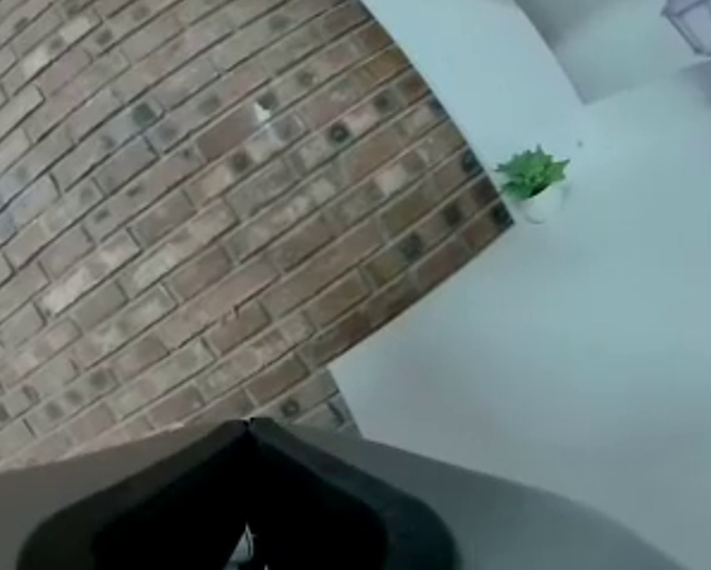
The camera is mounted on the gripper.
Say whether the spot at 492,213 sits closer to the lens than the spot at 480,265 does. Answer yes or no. no
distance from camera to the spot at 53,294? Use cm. 50.6 cm
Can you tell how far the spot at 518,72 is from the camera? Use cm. 52.5 cm
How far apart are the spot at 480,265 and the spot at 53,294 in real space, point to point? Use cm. 72.2 cm
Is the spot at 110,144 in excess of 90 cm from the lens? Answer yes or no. no
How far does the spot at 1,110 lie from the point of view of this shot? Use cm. 41.7 cm
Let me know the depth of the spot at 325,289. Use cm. 63.7 cm
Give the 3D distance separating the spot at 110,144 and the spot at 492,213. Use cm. 72.2 cm
